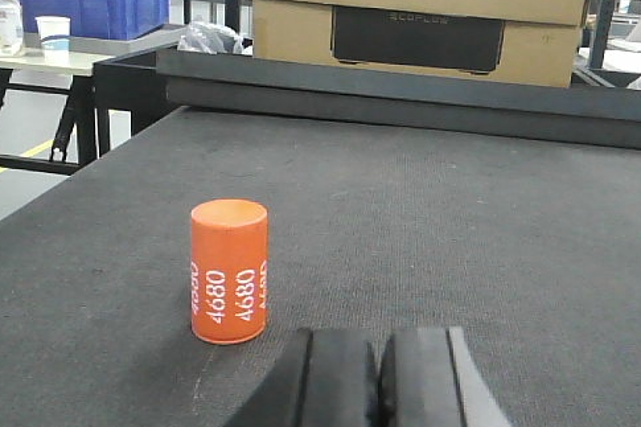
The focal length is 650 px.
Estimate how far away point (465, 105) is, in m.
0.92
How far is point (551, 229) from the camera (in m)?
0.62
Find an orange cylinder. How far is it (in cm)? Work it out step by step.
Location: (229, 271)
Edge pixels: (229, 198), (229, 344)
Size in the image = 344 - 198 = 146 px
Real size: about 8.8 cm
Depth = focal length * real size / size in the image = 650 * 8.8 / 146 = 39.2 cm
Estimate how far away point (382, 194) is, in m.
0.67
